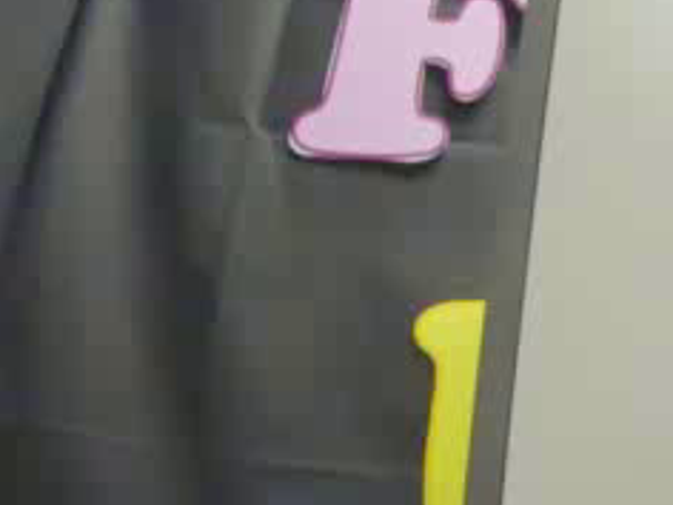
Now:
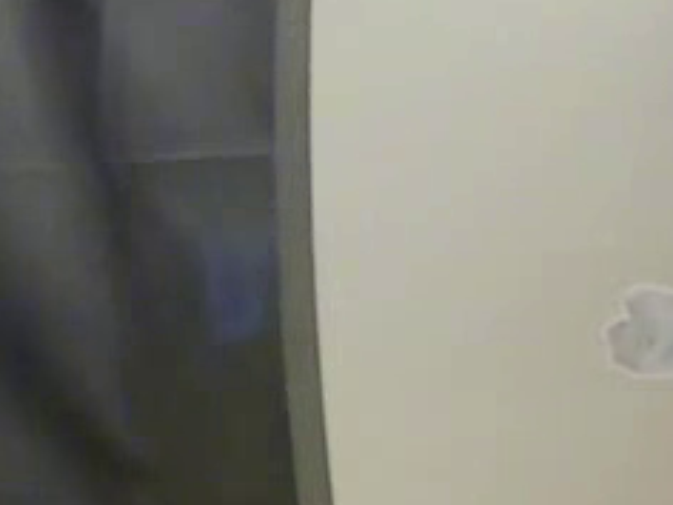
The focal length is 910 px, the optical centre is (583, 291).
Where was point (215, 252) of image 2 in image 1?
out of view
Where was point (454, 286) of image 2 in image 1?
out of view
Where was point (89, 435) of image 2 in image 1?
out of view
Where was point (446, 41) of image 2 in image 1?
[653, 488]
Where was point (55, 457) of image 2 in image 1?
out of view
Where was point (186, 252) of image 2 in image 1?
out of view
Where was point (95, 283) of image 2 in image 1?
out of view
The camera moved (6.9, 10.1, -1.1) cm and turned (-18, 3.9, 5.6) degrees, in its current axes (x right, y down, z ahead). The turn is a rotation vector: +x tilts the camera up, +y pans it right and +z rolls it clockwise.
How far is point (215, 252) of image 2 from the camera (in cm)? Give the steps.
In image 1: out of view, so can't triangulate
Estimated depth ≈ 89.4 cm
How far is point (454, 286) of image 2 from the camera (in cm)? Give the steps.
In image 1: out of view, so can't triangulate
Estimated depth ≈ 41.3 cm
